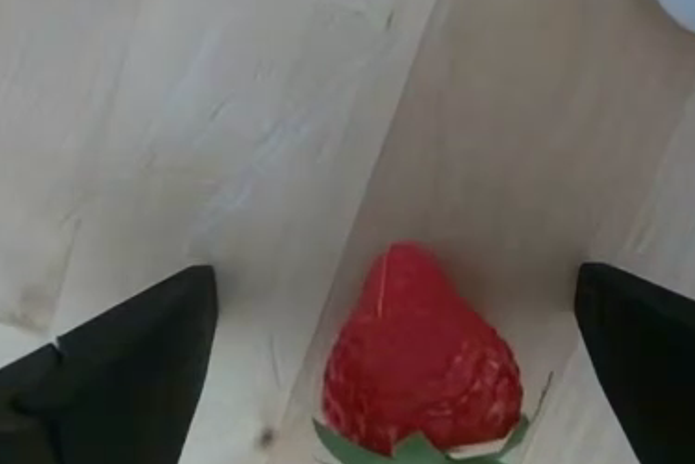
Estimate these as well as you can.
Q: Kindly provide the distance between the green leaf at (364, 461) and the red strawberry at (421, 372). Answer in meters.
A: 0.015 meters
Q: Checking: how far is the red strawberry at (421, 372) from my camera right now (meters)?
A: 0.088 meters
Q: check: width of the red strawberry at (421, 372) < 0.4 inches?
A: no
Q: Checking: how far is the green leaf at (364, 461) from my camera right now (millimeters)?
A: 87 millimeters
